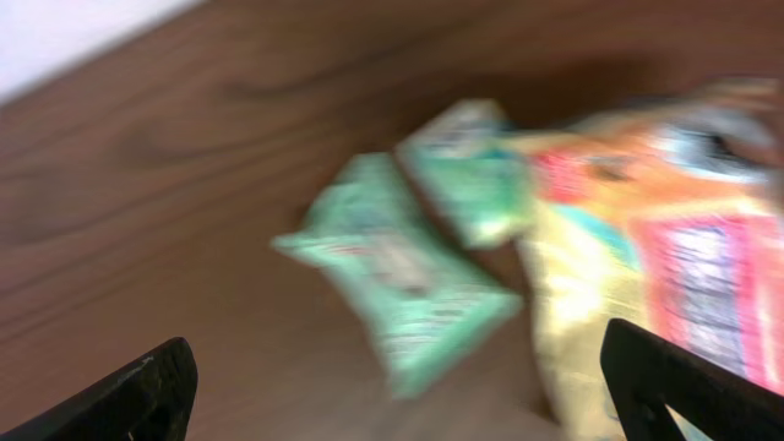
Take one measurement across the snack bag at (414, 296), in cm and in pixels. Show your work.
Actual size ≈ 13.2 cm
Opposite edges: (327, 190), (463, 354)
Size in the image = √((463 - 327)² + (354 - 190)²) = 213 px
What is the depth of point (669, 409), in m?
0.073
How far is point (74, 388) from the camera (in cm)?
25.0
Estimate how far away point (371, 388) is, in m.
0.246
